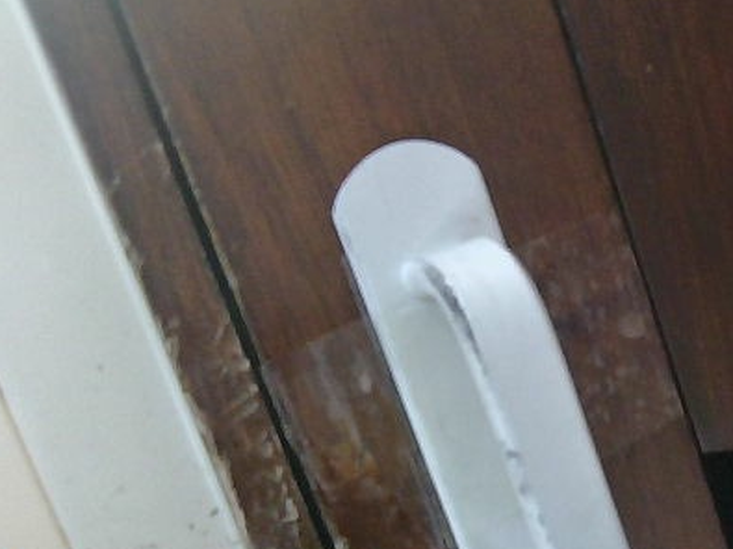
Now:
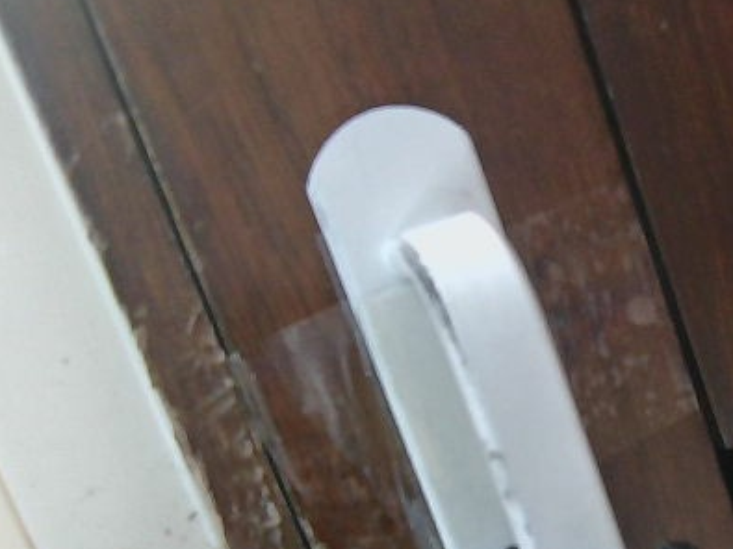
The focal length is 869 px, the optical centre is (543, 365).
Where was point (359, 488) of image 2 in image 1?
[376, 487]
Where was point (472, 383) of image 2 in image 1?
[484, 389]
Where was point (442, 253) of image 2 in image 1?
[465, 273]
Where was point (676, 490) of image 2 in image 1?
[658, 491]
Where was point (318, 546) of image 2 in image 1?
[340, 539]
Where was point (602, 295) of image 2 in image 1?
[593, 312]
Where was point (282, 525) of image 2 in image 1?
[300, 521]
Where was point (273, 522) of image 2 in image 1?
[291, 517]
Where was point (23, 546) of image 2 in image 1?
[58, 539]
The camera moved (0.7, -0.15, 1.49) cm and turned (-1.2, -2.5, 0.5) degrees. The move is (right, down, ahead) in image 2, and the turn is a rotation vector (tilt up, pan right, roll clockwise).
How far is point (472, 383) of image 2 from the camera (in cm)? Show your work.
Same point in image 1: (484, 389)
Lens distortion: small
With the camera's turn undone = (484, 389) rotated by (1.2, 2.5, -0.5) degrees = (522, 371)
Shift in x = 522 − 472 = 50 px
Pixels from centre = 522 − 543 = -21 px
Depth = (focal length × move right − pixels from centre × move ahead) ÷ shift = (869 × 0.7 − (-21) × 1.49) ÷ 50 = (608.3 − (-31.29)) ÷ 50 = 639.59 ÷ 50 = 12.8 cm
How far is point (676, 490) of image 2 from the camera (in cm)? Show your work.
Same point in image 1: (658, 491)
Lens distortion: small
With the camera's turn undone = (658, 491) rotated by (1.2, 2.5, -0.5) degrees = (697, 472)
Shift in x = 697 − 676 = 21 px
Pixels from centre = 697 − 543 = 154 px
Depth = (focal length × move right − pixels from centre × move ahead) ÷ shift = (869 × 0.7 − 154 × 1.49) ÷ 21 = (608.3 − 229.46) ÷ 21 = 378.84 ÷ 21 = 18.0 cm
